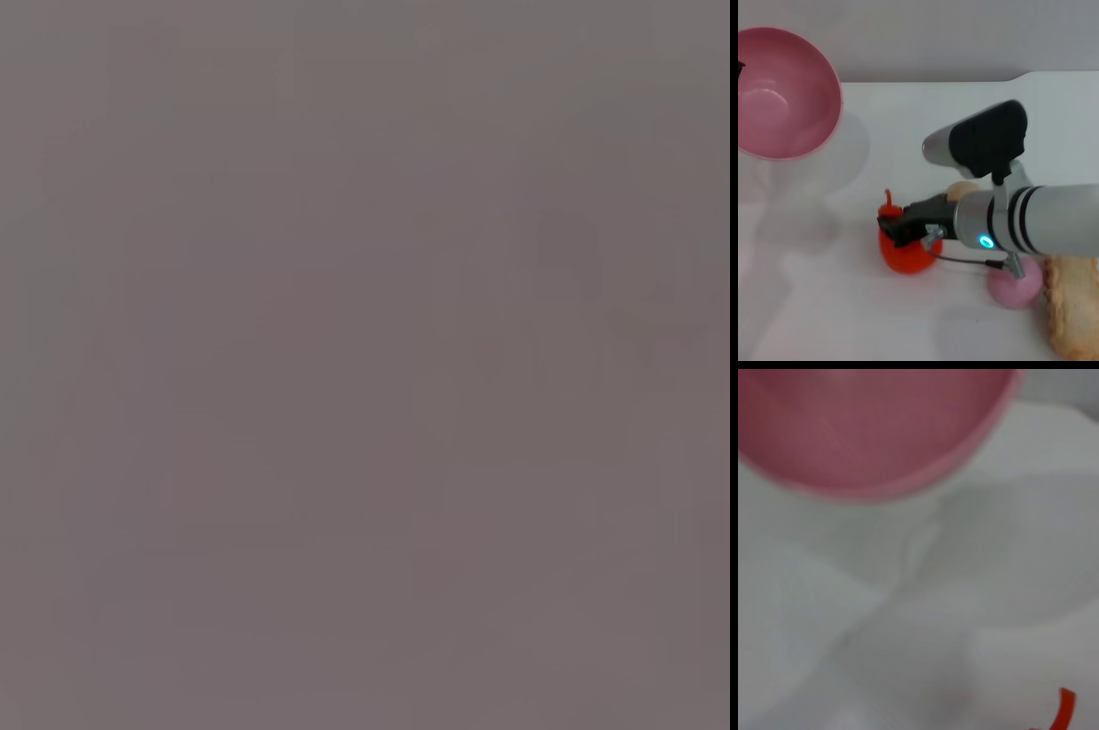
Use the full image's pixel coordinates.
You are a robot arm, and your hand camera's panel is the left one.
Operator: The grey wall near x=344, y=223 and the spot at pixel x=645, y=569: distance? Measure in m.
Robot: 0.105 m.
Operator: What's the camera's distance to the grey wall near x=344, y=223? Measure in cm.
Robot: 34.8 cm.
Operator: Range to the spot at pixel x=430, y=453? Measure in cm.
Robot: 38.4 cm.
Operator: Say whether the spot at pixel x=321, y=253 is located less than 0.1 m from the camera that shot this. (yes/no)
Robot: No.
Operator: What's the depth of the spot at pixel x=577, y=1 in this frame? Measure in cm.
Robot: 33.2 cm.
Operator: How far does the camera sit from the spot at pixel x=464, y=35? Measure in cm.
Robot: 33.2 cm.
